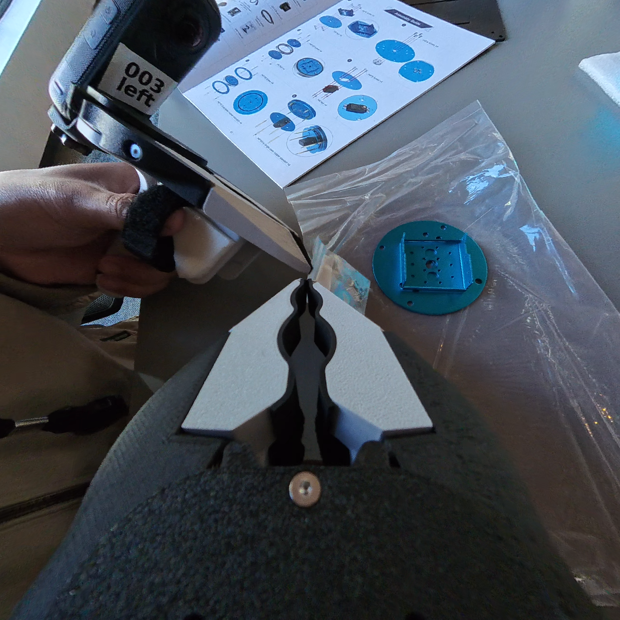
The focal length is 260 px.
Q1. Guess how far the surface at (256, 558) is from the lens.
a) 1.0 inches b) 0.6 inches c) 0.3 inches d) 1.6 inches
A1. d

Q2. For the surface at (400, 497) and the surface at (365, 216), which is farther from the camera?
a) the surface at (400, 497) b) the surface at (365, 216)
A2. b

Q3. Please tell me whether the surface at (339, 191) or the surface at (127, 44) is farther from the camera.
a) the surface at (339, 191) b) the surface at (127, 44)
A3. a

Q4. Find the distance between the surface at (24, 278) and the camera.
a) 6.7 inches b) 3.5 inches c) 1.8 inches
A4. a

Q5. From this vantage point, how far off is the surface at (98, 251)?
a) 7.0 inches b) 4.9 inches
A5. a

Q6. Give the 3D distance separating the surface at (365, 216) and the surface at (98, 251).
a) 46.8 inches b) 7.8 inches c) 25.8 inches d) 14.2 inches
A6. b

